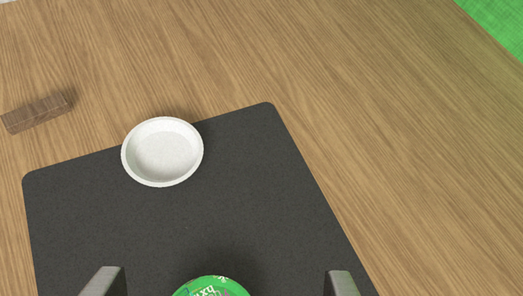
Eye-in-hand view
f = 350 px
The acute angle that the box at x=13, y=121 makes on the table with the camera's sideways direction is 36°.
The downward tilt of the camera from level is 60°.
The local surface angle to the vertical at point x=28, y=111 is 90°.
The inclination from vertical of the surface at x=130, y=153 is 37°.
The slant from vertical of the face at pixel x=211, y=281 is 12°.
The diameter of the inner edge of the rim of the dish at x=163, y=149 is 0.08 meters.
